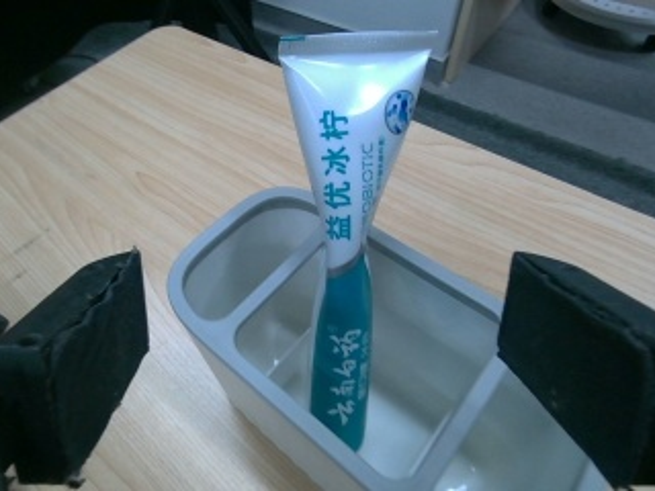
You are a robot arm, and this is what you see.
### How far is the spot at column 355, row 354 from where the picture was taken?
Roughly 16.7cm from the viewpoint.

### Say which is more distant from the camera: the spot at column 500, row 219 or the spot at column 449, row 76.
My answer is the spot at column 449, row 76.

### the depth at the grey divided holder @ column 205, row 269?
I'd estimate 17.9cm.

